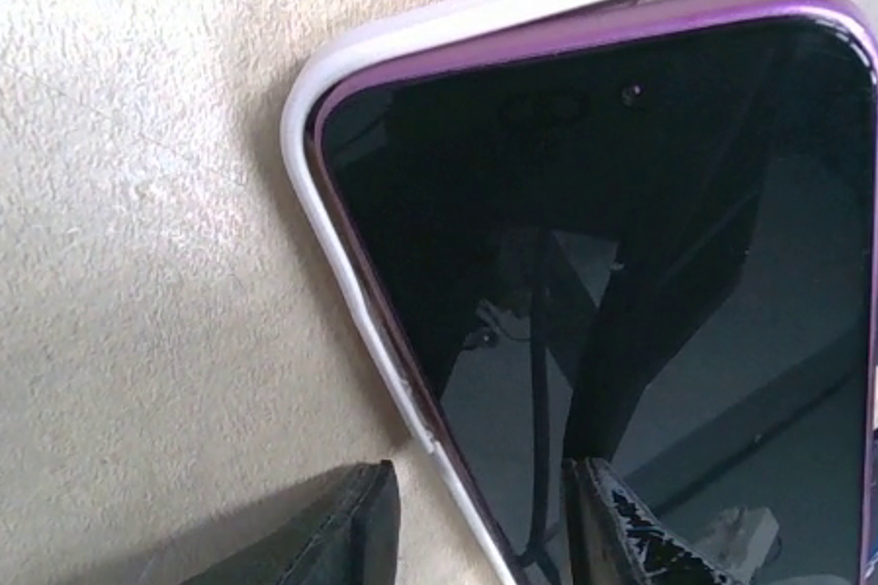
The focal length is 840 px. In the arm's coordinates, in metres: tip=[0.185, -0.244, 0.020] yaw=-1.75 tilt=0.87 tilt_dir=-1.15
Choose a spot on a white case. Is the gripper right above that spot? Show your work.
White case: at (294, 137)
Going straight down, the gripper lands at: (474, 473)
Error right in the picture: about -0.026 m
Error up in the picture: about 0.060 m
Picture right, in the arm's axes = (cos(yaw), sin(yaw)) = (cos(-1.75), sin(-1.75)) = (-0.178, -0.984)
Picture up, in the arm's axes = (-sin(yaw), cos(yaw)) = (0.984, -0.178)
Move = error right * picture right + error up * picture up = -0.026 * (-0.178, -0.984) + 0.060 * (0.984, -0.178) = (0.064, 0.015) m
New position = tip + move = (0.185, -0.244) + (0.064, 0.015) = (0.249, -0.229) m
Distance to move = sqrt(0.064^2 + 0.015^2) = 0.066 m
Lined up (within 0.02 m)? 0.066 >= 0.02, so no
